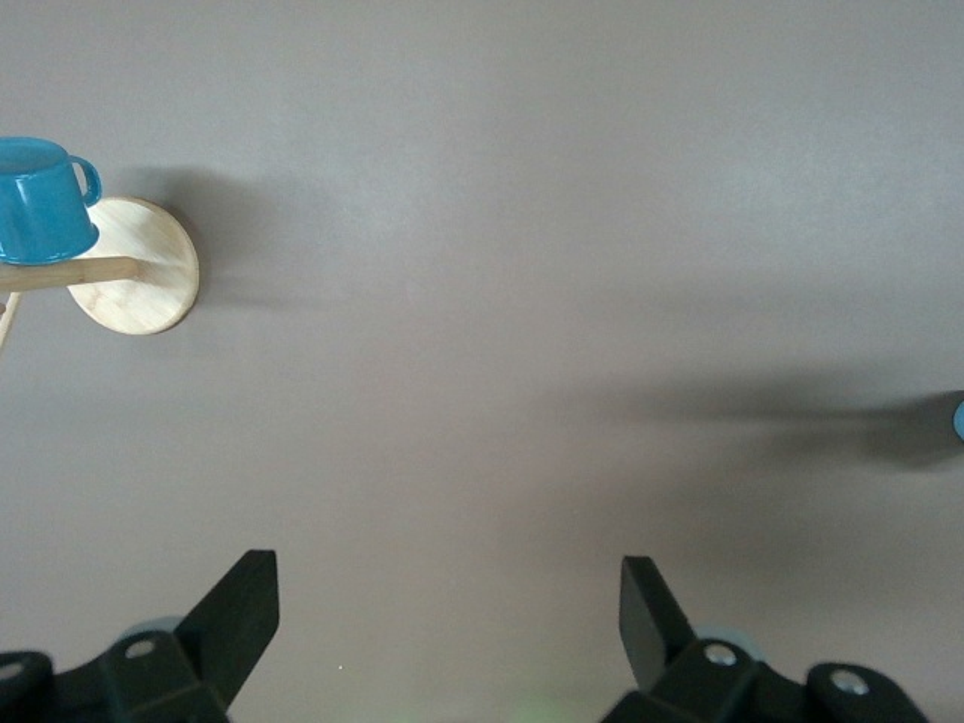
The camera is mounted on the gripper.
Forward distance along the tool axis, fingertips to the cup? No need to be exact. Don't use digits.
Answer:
Ten inches
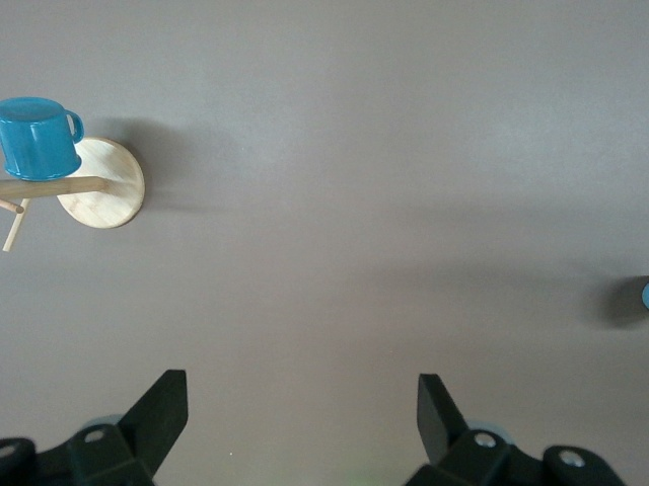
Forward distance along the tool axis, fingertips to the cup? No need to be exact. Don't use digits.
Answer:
Ten inches
